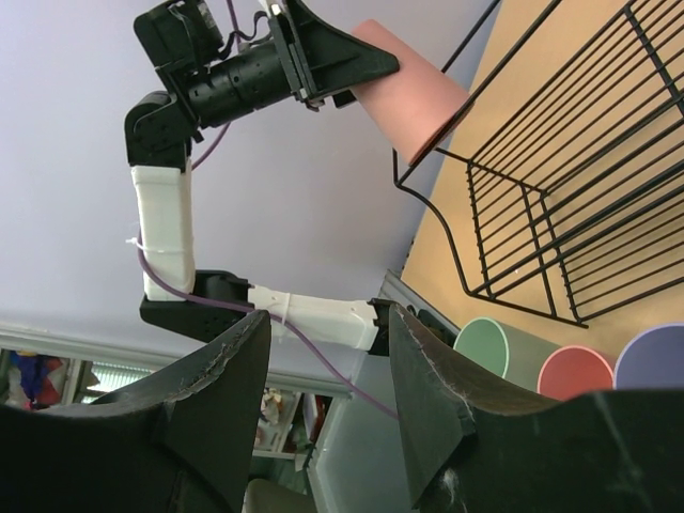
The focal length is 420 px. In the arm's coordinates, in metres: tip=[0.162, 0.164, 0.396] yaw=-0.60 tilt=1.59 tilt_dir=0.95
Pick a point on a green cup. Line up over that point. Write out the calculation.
Green cup: at (511, 353)
Where the gripper would land: right of the picture
Error right in the picture ≈ -0.146 m
Error up in the picture ≈ 0.117 m
Picture right, in the arm's axes = (cos(yaw), sin(yaw)) = (cos(-0.60), sin(-0.60)) = (0.825, -0.565)
Picture up, in the arm's axes = (-sin(yaw), cos(yaw)) = (0.565, 0.825)
Move = error right × picture right + error up × picture up = -0.146 × (0.825, -0.565) + 0.117 × (0.565, 0.825) = (-0.054, 0.179) m
Target = tip + move = (0.162, 0.164) + (-0.054, 0.179) = (0.108, 0.343) m
Distance to move = √((-0.054)² + 0.179²) = 0.187 m
Already lined up (within 0.02 m)? 0.187 ≥ 0.02, so no
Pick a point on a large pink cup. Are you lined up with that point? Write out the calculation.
Large pink cup: at (575, 371)
Where the gripper would land: right of the picture
Error right in the picture ≈ -0.118 m
Error up in the picture ≈ 0.094 m
Picture right, in the arm's axes = (cos(yaw), sin(yaw)) = (cos(-0.60), sin(-0.60)) = (0.825, -0.565)
Picture up, in the arm's axes = (-sin(yaw), cos(yaw)) = (0.565, 0.825)
Move = error right × picture right + error up × picture up = -0.118 × (0.825, -0.565) + 0.094 × (0.565, 0.825) = (-0.044, 0.144) m
Target = tip + move = (0.162, 0.164) + (-0.044, 0.144) = (0.118, 0.308) m
Distance to move = √((-0.044)² + 0.144²) = 0.151 m
Lined up (within 0.02 m)? 0.151 ≥ 0.02, so no
